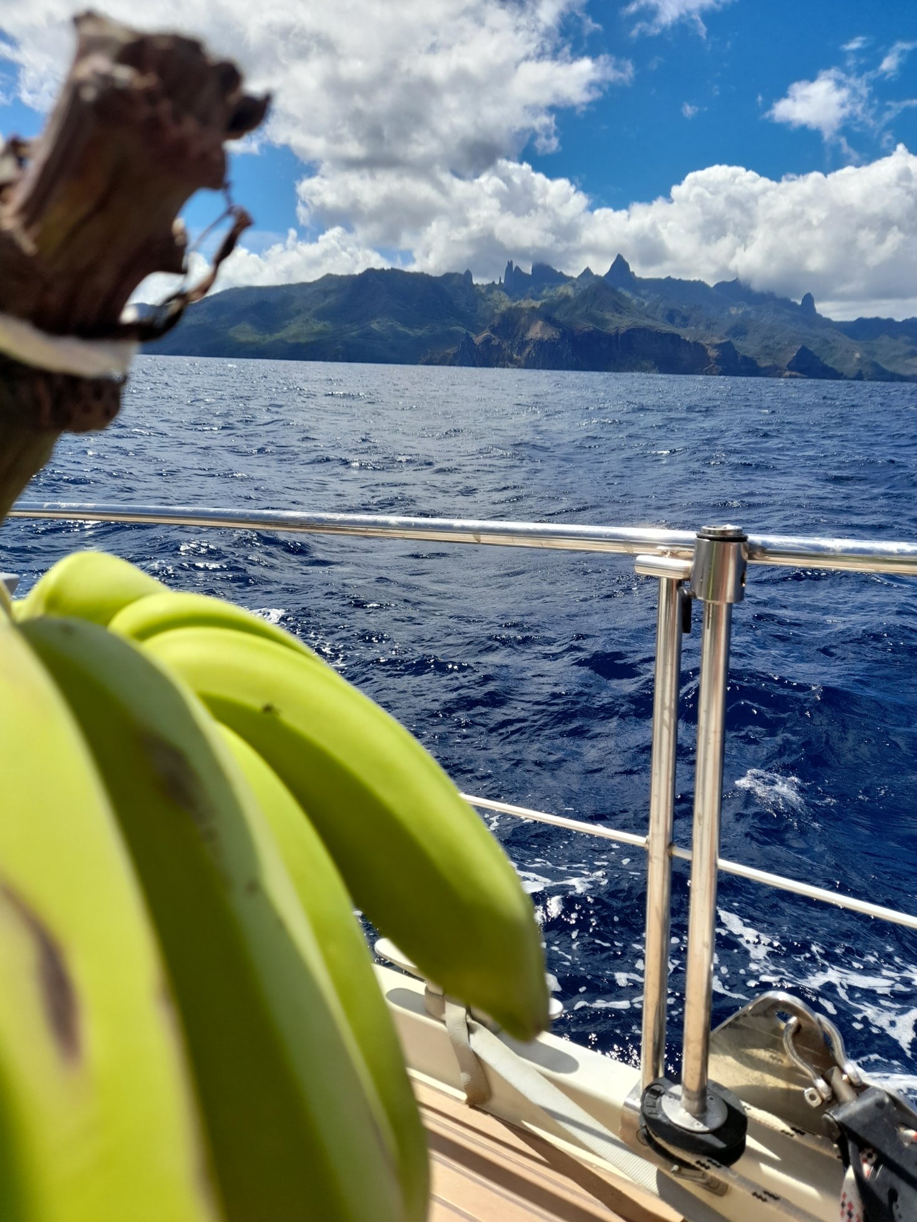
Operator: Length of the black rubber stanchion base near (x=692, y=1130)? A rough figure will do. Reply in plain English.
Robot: Based on the photo, the length of the black rubber stanchion base near (x=692, y=1130) is estimated at 10 cm.
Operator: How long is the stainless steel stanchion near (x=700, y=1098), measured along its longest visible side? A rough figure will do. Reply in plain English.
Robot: The overall length of the stainless steel stanchion near (x=700, y=1098) works out to 60 cm.
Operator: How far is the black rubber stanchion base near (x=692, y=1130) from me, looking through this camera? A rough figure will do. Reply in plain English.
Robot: In camera coordinates, the black rubber stanchion base near (x=692, y=1130) has a depth of 112 cm.
